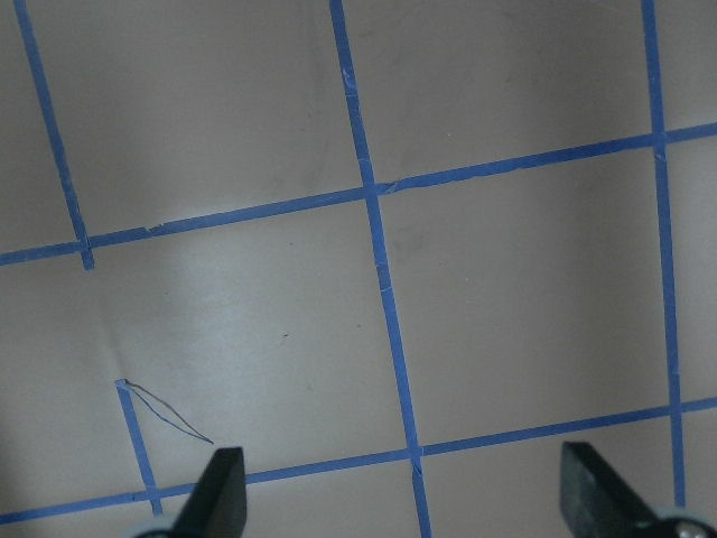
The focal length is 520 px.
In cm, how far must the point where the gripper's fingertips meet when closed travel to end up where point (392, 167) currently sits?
30.2

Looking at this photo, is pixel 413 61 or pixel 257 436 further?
pixel 257 436

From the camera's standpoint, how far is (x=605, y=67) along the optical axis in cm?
41.2

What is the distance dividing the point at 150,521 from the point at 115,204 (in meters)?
0.299

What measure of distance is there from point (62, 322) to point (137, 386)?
85 millimetres

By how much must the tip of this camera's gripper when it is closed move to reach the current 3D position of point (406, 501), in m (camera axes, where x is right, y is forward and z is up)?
(0.027, 0.326, -0.161)

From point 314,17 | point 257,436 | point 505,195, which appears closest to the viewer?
point 314,17

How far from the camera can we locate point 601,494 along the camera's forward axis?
12.0 centimetres

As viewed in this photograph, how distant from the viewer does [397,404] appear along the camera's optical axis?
467 mm

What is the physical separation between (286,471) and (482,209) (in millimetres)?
297

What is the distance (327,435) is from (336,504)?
72 millimetres

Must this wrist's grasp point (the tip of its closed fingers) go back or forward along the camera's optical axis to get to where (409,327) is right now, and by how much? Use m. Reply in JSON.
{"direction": "forward", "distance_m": 0.293}

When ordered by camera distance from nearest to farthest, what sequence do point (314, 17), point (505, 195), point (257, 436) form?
point (314, 17) → point (505, 195) → point (257, 436)

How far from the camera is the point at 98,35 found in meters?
0.406

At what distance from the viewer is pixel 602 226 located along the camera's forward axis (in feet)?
1.431

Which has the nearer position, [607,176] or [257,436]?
[607,176]

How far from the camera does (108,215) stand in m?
0.433

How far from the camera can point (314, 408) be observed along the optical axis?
467 mm

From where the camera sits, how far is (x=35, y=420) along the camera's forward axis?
469 mm

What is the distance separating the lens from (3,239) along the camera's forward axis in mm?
437

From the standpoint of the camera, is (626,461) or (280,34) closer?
(280,34)

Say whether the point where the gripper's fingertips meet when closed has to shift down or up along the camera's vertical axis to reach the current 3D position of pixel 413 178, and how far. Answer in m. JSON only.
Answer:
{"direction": "up", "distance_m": 0.132}

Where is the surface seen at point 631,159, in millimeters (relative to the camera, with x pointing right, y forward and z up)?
(219, 426, 87)

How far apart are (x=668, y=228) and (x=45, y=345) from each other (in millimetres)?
548

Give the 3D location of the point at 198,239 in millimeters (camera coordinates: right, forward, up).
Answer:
(-141, 438, 22)

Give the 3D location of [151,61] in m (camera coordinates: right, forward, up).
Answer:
(-0.169, 0.410, 0.162)

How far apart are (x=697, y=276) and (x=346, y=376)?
1.036ft
